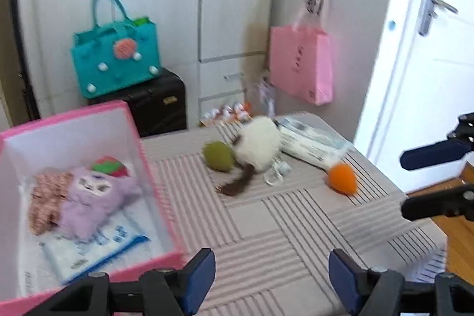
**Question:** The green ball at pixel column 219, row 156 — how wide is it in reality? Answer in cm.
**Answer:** 5.0 cm

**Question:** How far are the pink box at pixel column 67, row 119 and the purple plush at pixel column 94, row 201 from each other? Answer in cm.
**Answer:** 14.0 cm

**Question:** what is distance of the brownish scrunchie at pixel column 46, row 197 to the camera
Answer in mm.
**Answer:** 350 mm

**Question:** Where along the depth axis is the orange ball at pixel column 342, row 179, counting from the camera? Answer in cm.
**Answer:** 46.2 cm

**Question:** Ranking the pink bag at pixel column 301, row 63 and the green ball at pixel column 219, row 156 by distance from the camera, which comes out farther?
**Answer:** the pink bag

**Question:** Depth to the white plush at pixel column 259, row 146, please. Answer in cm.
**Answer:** 46.3 cm

